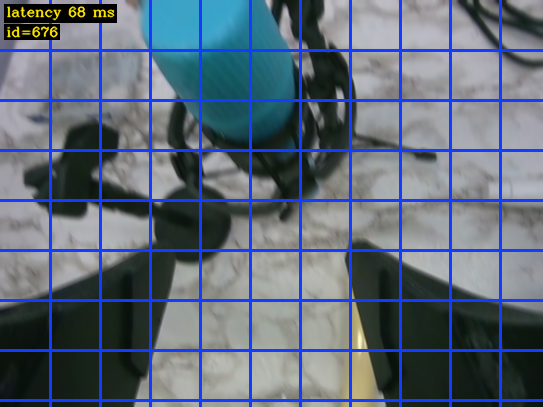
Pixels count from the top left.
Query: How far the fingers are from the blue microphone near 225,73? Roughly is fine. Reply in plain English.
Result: The gap between the jaw tips and the blue microphone near 225,73 is about 3 in.
